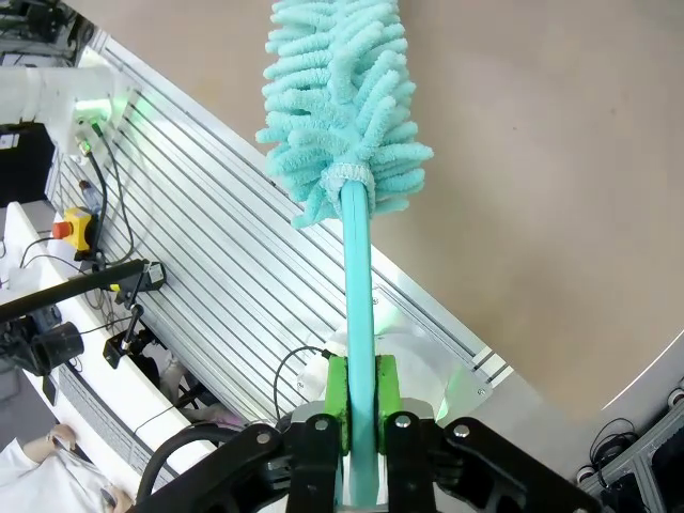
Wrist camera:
> From point (570, 110), how far is point (642, 148) in m? Format: JSON
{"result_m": 0.077}
> In this image, which is closer: point (640, 307) or point (232, 26)? Format: JSON
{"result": "point (640, 307)"}
> Let me know the depth of point (268, 333). (in m) Format: JSON
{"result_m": 0.627}
> Checking: how far is point (642, 148) from my camera right now in m? Format: JSON
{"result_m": 0.252}
> From the viewpoint of this shot, is point (570, 110) under 0.4 meters away? Format: JSON
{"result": true}
